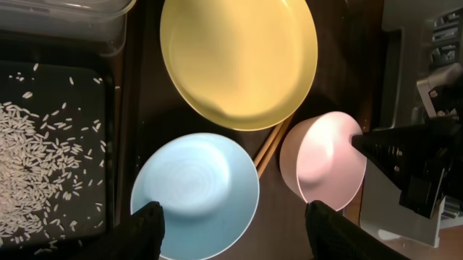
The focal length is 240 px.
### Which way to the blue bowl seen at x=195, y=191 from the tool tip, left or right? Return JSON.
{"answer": "left"}

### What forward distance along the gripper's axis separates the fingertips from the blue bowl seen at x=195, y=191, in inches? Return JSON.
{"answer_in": 5.1}

